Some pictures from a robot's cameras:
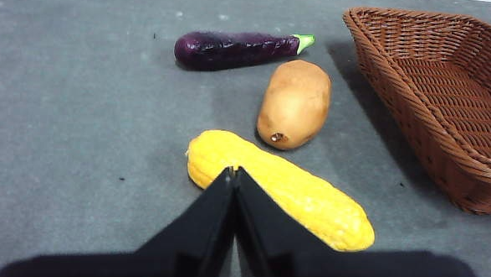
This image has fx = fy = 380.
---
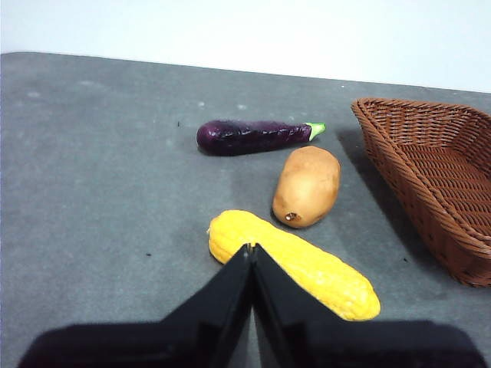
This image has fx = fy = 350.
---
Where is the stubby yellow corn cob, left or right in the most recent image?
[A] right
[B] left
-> A
